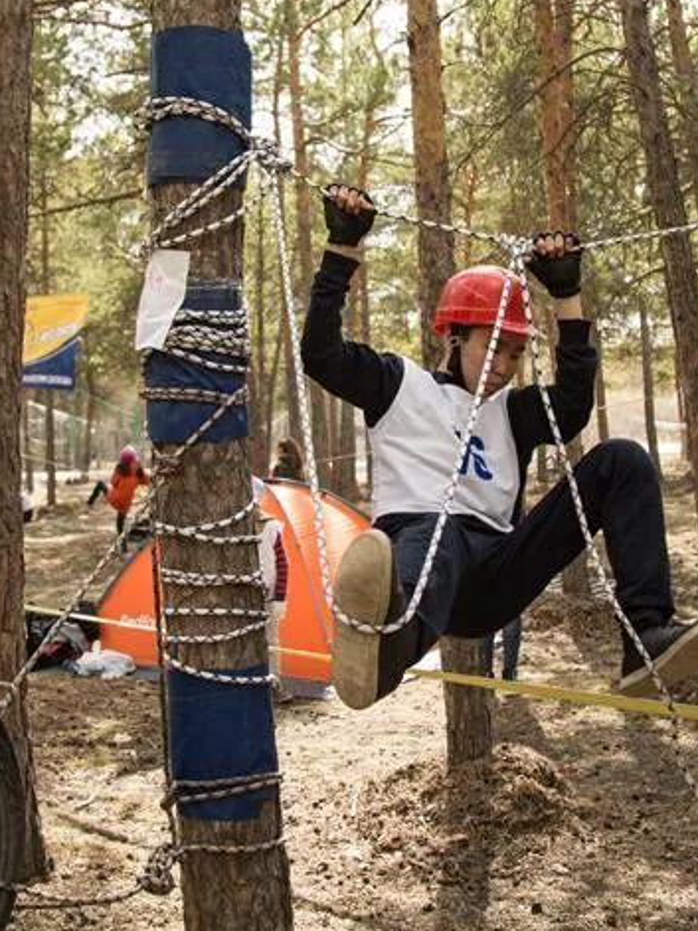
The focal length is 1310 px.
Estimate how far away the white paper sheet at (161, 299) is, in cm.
313.3
